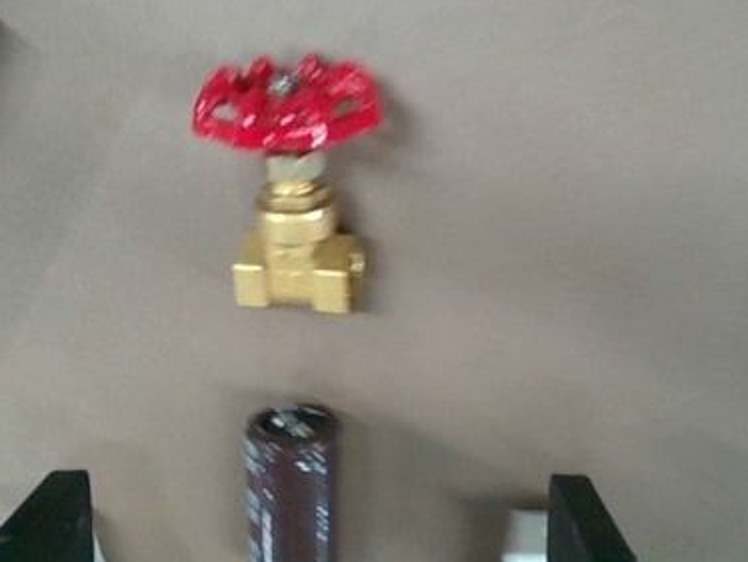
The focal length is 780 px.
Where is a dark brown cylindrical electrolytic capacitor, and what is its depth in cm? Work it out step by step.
Location: (293, 443)
Edge pixels: (249, 513), (335, 513)
Size in the image = 335 − 249 = 86 px
Physical size ≈ 2.7 cm
Depth = focal length × physical size / size in the image = 780 × 2.7 / 86 = 24.5 cm
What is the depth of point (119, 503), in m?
0.277
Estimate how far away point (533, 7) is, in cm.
22.2
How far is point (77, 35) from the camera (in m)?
0.248
